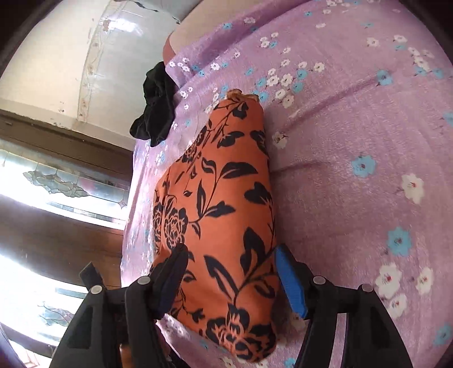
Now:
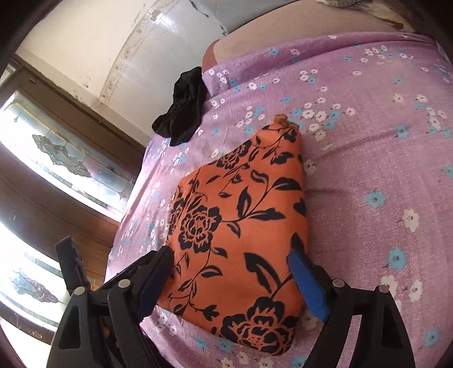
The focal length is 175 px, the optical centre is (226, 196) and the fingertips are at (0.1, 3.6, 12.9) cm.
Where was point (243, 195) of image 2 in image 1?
[199, 191]
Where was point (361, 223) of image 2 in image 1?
[347, 199]
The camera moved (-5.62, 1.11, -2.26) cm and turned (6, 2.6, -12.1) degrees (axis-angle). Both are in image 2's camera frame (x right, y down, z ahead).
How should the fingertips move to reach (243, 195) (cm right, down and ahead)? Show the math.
In image 1: (199, 191)
Lens distortion: small
Without the rotation = (199, 191) rotated by (-6, -2.6, 12.1) degrees = (191, 203)
Disparity in x = 191 - 243 = -52 px
Pixels from centre = 191 - 226 = -35 px
Depth = (focal length * move right - pixels from centre * move ahead) / disparity = (175 * (-5.62) - (-35) * (-2.26)) / (-52) = (-983.5 - 79.1) / (-52) = -1062.6 / (-52) = 20.4 cm
Right of the camera = (x - centre x) * depth / focal length = (243 - 226) * 20.4 / 175 = 2.0 cm
Down from the camera = (y - centre y) * depth / focal length = (195 - 196) * 20.4 / 175 = -0.1 cm
Offset = (right, down, depth) - fingertips = (2.0, -0.1, 20.4) - (0.1, 3.6, 12.9) = (1.9, -3.7, 7.5) cm
If I closed now, would that point be between the fingertips? no
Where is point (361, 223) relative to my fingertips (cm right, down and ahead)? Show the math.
In image 1: (347, 199)
Lens distortion: too large to triangulate
Estimated depth ~ 15.1 cm
Right of the camera ~ 15.0 cm
Down from the camera ~ 2.9 cm
Offset = (right, down, depth) - fingertips = (15.0, 2.9, 15.1) - (0.1, 3.6, 12.9) = (14.9, -0.7, 2.2) cm
If I closed now, would that point be between the fingertips? no
